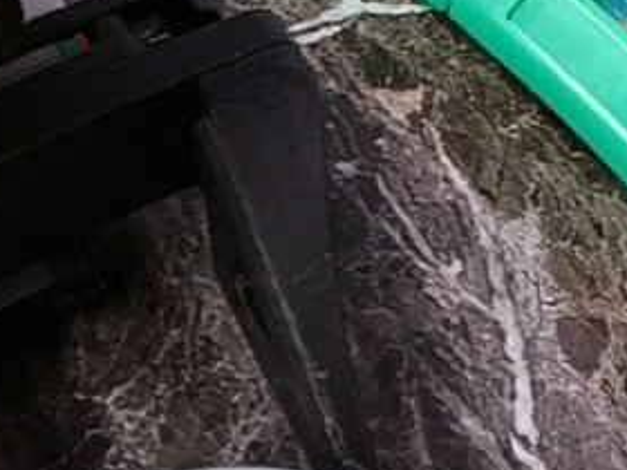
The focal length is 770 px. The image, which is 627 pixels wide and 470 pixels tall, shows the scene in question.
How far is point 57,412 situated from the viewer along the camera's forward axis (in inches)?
6.63

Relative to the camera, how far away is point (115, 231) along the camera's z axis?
193 mm

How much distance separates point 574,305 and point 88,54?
0.14 meters

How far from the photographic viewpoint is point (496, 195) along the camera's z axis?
212 millimetres

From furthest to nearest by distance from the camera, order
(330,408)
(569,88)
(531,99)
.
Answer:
1. (531,99)
2. (569,88)
3. (330,408)

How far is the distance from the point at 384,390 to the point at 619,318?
0.232ft

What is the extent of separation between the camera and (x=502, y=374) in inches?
7.35

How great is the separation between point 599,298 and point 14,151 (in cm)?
15.4

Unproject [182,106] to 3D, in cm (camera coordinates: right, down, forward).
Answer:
(-2.2, -2.2, 12.7)

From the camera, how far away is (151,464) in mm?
165

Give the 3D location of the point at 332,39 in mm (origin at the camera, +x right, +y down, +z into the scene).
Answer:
(6, -60, 232)

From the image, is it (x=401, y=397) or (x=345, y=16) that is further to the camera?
(x=345, y=16)

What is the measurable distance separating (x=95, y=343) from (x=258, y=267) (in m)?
0.08

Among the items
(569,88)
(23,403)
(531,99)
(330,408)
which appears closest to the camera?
(330,408)

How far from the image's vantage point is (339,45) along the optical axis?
231 mm

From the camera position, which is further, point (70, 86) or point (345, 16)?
point (345, 16)

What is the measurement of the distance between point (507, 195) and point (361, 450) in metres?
0.11

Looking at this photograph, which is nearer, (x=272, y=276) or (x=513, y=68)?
(x=272, y=276)

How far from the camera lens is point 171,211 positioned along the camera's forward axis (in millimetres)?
197

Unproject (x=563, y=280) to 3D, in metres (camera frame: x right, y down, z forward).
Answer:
(0.068, 0.011, 0.202)

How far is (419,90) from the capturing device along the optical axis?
22.6 centimetres

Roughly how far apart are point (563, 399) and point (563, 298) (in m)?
0.03

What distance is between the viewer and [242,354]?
0.593 ft
